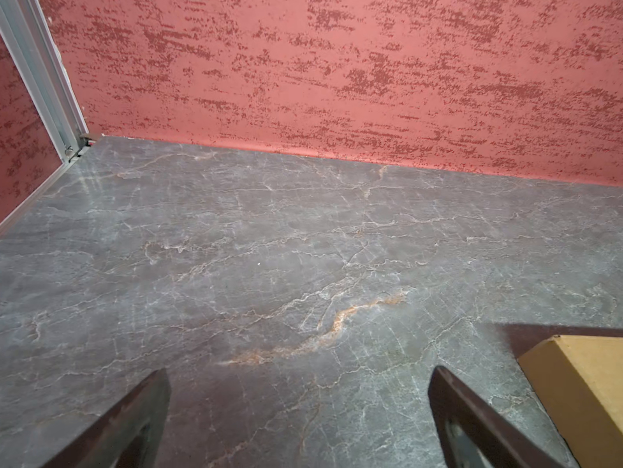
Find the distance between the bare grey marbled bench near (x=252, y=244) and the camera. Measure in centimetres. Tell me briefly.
27.3cm.
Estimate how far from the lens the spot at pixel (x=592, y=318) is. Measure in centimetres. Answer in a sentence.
The depth is 28.7cm.
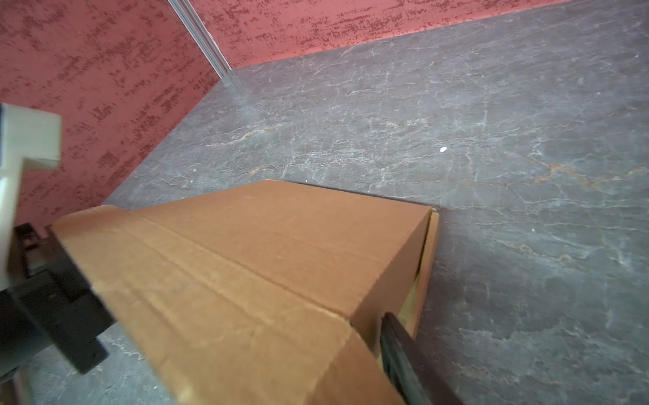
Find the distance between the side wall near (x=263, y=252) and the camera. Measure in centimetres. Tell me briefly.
11.5cm.
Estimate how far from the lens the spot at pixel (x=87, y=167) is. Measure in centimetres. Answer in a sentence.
The depth is 52.9cm.
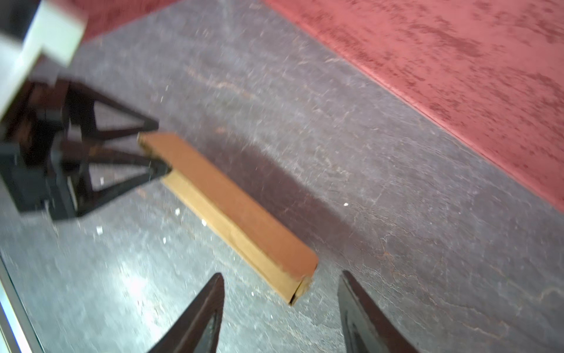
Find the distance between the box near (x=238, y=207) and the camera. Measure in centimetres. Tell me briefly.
17.6cm.
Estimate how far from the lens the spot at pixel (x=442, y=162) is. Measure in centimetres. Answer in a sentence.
The depth is 39.6cm.
